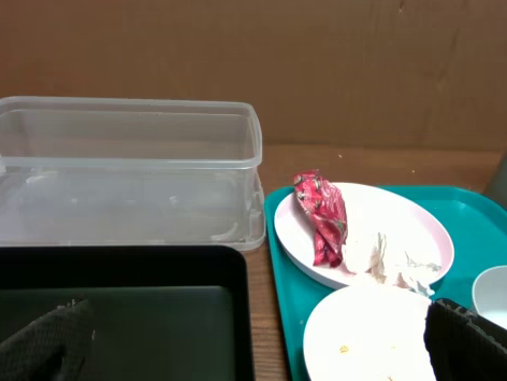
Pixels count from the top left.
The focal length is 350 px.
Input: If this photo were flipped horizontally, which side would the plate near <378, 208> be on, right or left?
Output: Left.
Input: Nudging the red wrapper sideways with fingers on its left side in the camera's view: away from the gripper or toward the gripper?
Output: Away from the gripper.
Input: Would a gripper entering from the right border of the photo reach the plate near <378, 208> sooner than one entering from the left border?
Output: Yes.
